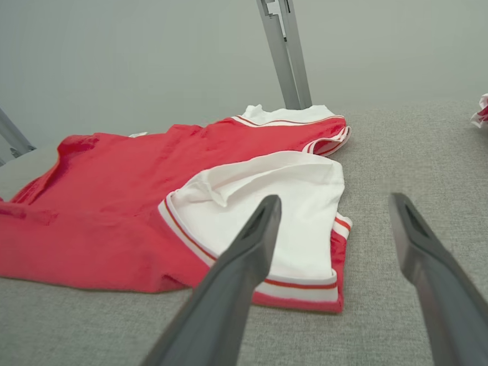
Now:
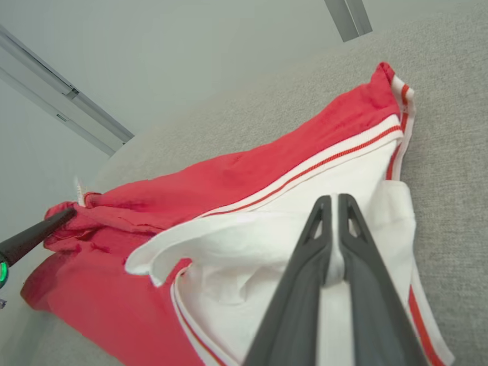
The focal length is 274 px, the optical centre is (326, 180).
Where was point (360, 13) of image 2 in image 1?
[303, 89]
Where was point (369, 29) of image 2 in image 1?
[309, 103]
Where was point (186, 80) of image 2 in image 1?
[116, 101]
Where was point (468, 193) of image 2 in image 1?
[369, 246]
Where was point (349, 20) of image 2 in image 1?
[294, 92]
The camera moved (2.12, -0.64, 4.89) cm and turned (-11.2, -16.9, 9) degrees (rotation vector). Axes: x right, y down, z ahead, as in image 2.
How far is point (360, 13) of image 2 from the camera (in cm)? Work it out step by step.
Match in image 1: (303, 89)
Lens distortion: small
With the camera's turn undone = (303, 89) rotated by (11.2, 16.9, -9) degrees = (366, 22)
Disparity in y = 22 - 13 = 9 px, too small to triangulate
Depth by eye ≈ 58.3 cm
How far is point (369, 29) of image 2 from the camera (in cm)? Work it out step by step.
Match in image 1: (309, 103)
Lens distortion: small
With the camera's turn undone = (309, 103) rotated by (11.2, 16.9, -9) degrees = (375, 36)
Disparity in y = 36 - 29 = 7 px, too small to triangulate
Depth by eye ≈ 60.4 cm
